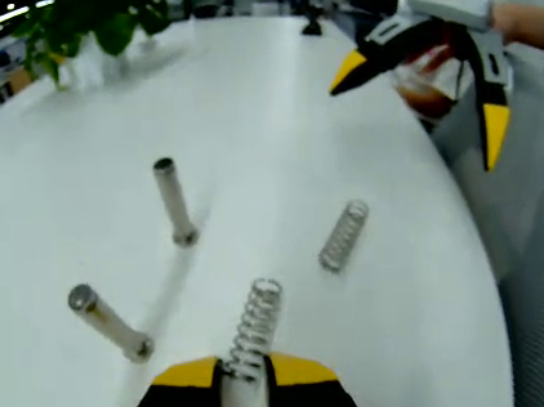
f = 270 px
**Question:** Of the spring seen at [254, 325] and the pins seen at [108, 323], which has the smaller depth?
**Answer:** It's the pins.

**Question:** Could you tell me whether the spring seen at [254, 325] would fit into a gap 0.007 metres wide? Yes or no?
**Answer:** no

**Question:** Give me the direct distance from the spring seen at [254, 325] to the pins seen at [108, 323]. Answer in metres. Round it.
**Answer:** I'd say 0.07 metres.

